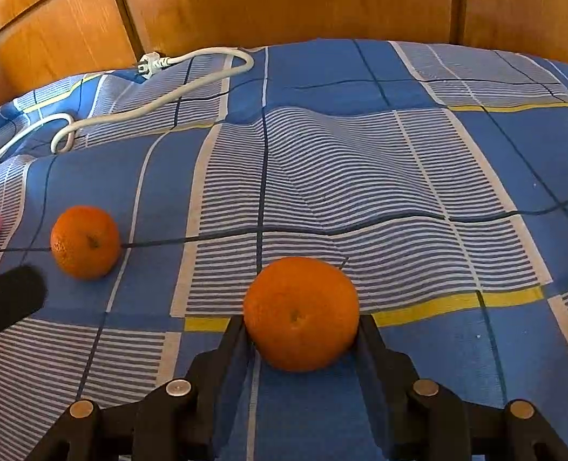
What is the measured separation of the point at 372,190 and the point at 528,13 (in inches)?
15.11

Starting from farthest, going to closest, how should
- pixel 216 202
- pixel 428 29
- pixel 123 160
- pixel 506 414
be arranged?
1. pixel 428 29
2. pixel 123 160
3. pixel 216 202
4. pixel 506 414

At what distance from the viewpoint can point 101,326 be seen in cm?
13.9

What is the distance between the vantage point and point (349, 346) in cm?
10.6

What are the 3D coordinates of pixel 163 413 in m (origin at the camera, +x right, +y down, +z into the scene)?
(-0.029, 0.043, 0.067)

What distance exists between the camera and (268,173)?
0.189 metres

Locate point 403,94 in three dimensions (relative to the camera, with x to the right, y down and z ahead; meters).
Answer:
(0.092, -0.106, 0.231)

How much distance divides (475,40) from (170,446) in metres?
0.467

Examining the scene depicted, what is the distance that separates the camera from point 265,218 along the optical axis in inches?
6.59

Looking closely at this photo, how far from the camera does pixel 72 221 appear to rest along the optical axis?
0.143 meters

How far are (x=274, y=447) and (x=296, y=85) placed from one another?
0.248 metres

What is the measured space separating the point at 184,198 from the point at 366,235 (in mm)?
103

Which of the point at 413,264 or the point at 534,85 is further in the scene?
the point at 534,85

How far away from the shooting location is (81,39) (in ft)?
1.027

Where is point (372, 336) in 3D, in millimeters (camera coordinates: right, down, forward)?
(29, 35, 102)

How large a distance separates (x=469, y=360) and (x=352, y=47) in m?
0.299

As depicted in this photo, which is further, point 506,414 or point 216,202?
point 216,202

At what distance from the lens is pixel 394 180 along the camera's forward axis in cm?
17.2

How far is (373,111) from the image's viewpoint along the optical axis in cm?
22.0

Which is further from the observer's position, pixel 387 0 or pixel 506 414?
pixel 387 0

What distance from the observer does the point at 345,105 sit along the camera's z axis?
0.746 ft

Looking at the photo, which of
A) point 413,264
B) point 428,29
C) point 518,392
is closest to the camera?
point 518,392

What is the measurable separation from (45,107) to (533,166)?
21.30 inches
